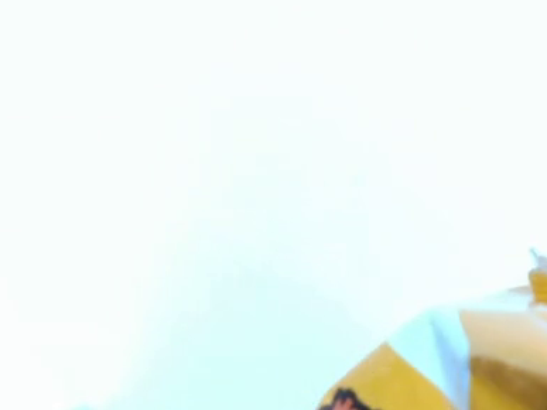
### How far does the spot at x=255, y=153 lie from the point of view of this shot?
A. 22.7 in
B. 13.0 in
A

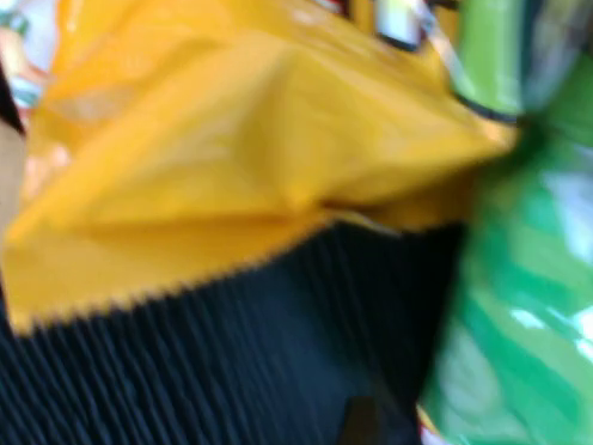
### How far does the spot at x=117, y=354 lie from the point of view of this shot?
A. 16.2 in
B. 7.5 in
B

